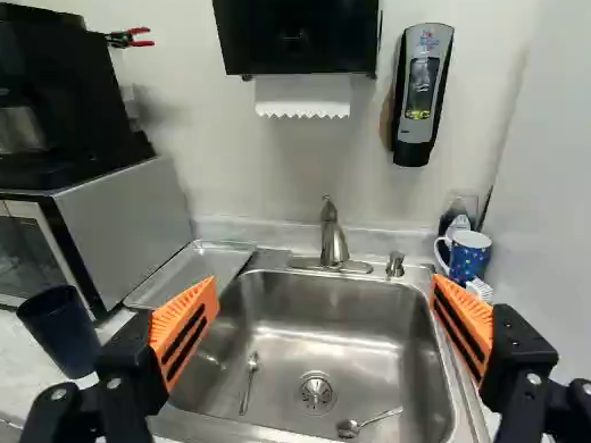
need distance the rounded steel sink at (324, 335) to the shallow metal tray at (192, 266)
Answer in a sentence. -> From the rounded steel sink at (324, 335) to the shallow metal tray at (192, 266) it is 18.0 inches.
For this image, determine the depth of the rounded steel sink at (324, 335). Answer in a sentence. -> The distance from the camera to the rounded steel sink at (324, 335) comes out to 31.6 inches.
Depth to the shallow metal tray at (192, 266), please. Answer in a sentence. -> The estimated depth of the shallow metal tray at (192, 266) from the camera is 34.0 inches.
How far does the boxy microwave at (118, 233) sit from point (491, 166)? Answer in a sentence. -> The boxy microwave at (118, 233) lies at a distance from point (491, 166) of about 36.8 inches.
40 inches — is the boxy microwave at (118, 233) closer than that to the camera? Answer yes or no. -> yes
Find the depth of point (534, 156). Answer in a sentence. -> The range from the camera to point (534, 156) is 18.4 inches.
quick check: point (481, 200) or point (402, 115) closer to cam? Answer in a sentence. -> Of point (481, 200) and point (402, 115), the shallower in depth is point (402, 115).
